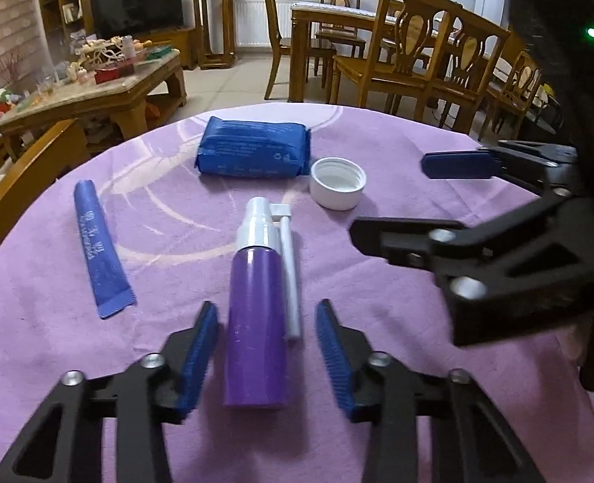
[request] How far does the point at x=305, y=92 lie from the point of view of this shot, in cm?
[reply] 211.7 centimeters
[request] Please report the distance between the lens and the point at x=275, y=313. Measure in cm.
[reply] 11.8 centimeters
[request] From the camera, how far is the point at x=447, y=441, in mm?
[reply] 53 millimeters
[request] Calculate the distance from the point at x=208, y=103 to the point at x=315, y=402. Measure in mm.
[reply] 2219 millimeters
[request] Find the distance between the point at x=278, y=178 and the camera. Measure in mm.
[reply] 202 millimeters
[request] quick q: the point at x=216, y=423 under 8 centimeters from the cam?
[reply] no
